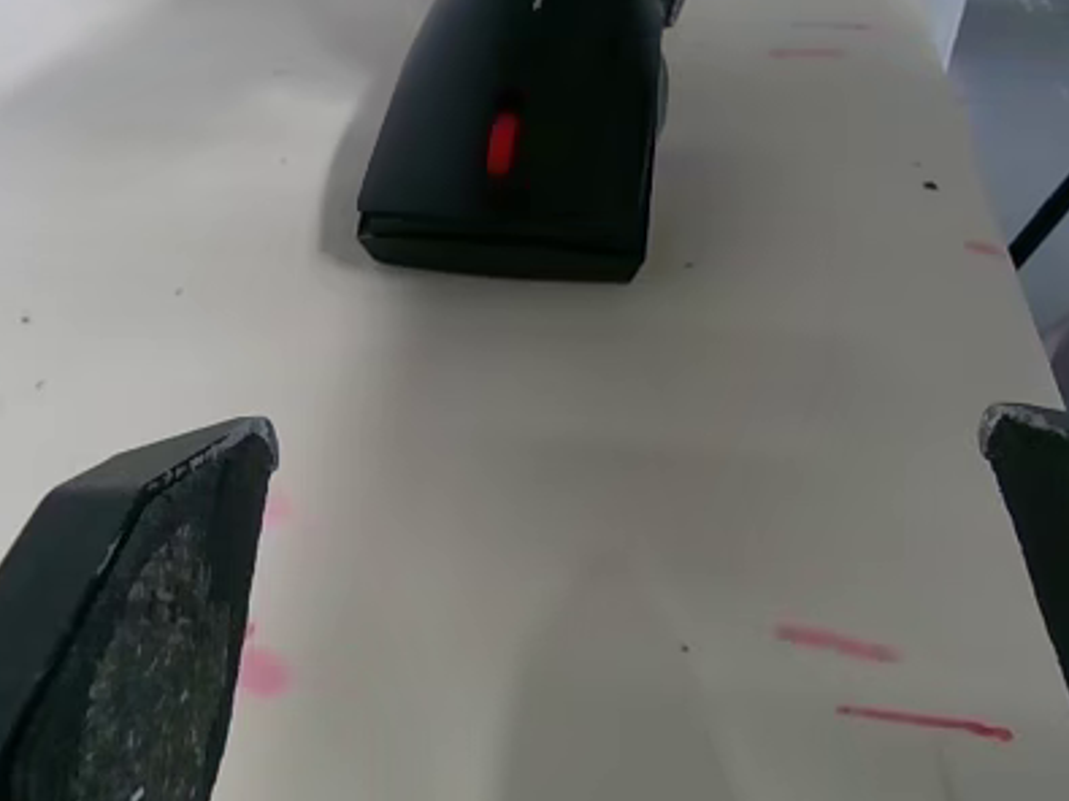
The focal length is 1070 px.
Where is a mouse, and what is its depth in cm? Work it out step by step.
Location: (515, 150)
Edge pixels: (397, 86), (660, 120)
Span in pixels = sqrt((660 - 397)^2 + (120 - 86)^2) = 265 px
Real span: about 5.8 cm
Distance from the camera = focal length * real span / span in pixels = 1070 * 5.8 / 265 = 23.4 cm
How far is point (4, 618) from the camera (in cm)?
6.3
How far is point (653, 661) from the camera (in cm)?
15.6
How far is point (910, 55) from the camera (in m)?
0.311
